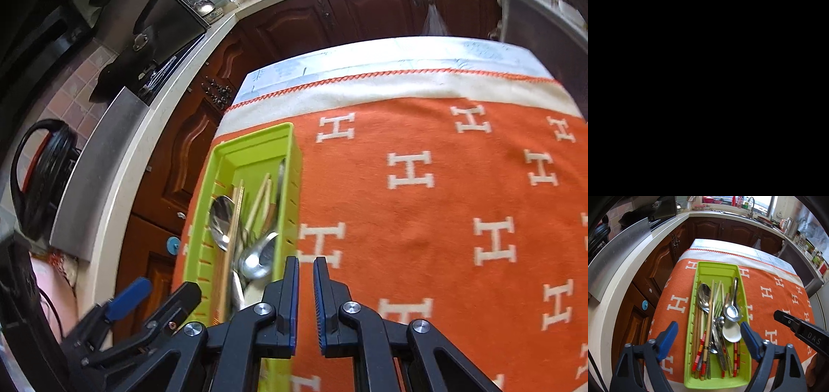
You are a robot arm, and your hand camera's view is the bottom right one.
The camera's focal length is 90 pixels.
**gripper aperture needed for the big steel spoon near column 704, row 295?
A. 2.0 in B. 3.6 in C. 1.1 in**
C

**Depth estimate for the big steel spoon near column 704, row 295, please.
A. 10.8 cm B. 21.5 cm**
B

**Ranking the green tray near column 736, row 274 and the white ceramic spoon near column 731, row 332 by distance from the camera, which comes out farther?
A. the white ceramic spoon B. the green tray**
B

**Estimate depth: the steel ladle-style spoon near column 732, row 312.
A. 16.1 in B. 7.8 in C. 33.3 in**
B

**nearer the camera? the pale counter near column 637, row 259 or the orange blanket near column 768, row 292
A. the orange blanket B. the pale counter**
B

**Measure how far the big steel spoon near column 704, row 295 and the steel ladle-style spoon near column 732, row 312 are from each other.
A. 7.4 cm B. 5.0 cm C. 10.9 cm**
A

